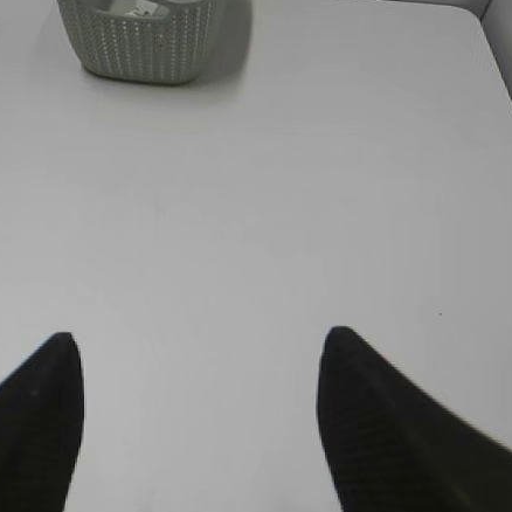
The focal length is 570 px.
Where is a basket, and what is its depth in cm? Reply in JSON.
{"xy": [151, 49], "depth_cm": 50.7}
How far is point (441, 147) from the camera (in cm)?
50.1
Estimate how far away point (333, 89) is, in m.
0.548
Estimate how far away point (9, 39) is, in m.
0.580
